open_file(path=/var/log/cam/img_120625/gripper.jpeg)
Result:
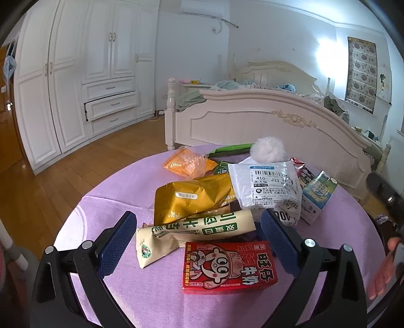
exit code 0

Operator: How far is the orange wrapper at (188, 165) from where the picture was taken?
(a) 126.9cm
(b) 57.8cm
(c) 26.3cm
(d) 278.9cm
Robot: (c) 26.3cm
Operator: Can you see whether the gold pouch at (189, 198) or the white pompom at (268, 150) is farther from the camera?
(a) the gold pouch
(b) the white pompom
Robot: (b) the white pompom
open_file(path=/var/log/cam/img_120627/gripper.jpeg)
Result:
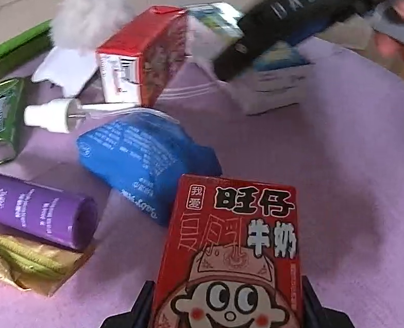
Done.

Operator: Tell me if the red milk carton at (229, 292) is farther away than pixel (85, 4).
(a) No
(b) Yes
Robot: (a) No
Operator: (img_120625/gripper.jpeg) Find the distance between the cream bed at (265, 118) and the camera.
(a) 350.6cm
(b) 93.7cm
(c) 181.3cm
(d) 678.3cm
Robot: (b) 93.7cm
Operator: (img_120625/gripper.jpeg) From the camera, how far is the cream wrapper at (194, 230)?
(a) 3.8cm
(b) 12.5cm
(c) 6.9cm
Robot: (b) 12.5cm
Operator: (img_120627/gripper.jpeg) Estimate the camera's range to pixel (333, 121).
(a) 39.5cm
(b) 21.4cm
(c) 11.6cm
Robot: (b) 21.4cm
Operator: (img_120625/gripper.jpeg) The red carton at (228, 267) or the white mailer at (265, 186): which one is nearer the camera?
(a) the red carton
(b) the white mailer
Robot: (a) the red carton
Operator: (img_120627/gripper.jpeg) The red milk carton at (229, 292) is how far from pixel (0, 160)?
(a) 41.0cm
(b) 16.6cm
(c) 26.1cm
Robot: (b) 16.6cm
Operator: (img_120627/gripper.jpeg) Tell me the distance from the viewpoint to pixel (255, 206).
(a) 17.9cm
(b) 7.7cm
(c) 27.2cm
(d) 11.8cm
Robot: (d) 11.8cm
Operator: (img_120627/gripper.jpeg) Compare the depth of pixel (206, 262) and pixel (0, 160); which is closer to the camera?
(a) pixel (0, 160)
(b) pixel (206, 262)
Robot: (b) pixel (206, 262)
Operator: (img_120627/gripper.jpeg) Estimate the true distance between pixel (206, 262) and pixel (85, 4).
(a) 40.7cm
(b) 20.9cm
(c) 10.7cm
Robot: (b) 20.9cm
